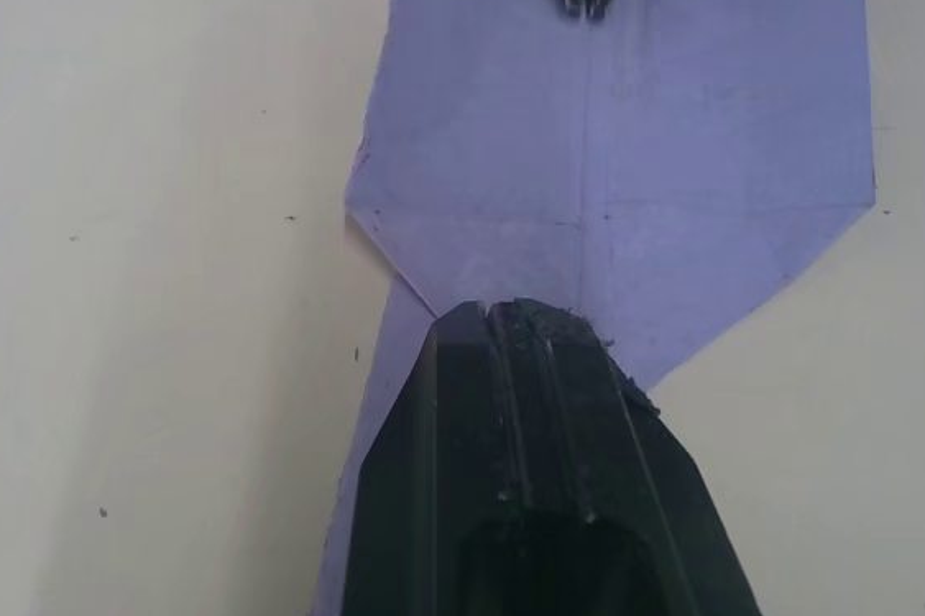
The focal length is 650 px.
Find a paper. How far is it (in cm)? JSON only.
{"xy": [638, 170], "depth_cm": 11.2}
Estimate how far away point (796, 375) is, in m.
0.099
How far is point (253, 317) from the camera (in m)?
0.111
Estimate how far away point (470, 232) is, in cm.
10.7
